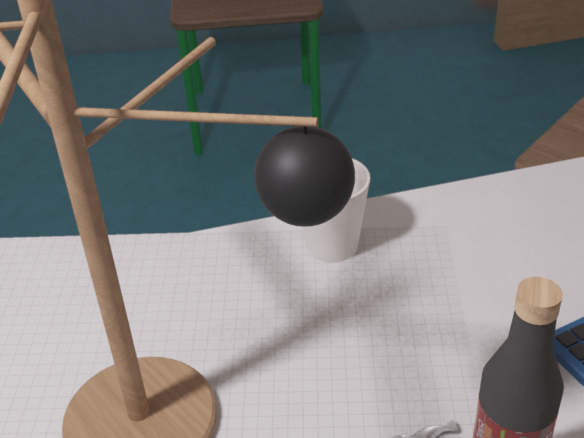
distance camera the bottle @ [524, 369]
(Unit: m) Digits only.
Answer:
0.601
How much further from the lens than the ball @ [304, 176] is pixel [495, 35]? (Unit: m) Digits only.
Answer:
2.618
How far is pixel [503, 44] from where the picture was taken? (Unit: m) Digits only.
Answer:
3.092
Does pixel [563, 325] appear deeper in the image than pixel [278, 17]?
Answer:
Nope.
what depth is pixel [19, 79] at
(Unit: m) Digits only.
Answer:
0.601
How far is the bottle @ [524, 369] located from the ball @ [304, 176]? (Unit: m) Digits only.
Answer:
0.220
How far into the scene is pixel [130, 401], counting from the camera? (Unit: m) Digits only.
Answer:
0.757
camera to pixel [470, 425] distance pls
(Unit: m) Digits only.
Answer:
0.771
